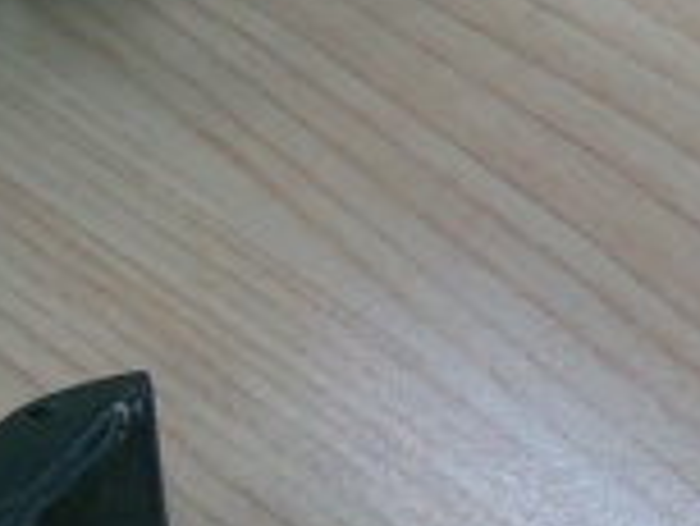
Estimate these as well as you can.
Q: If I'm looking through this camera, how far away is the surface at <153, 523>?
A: roughly 8.8 centimeters
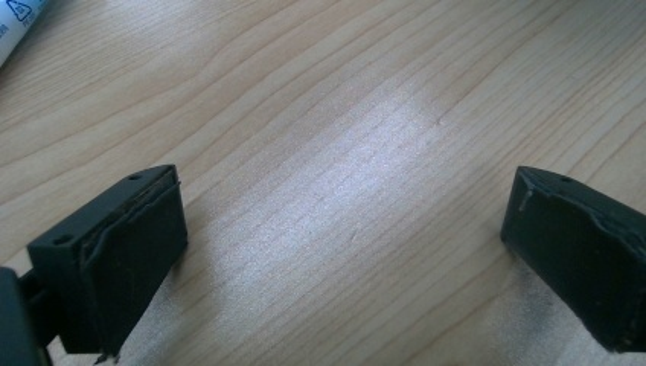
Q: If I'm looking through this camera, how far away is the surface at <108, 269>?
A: roughly 5.9 centimeters
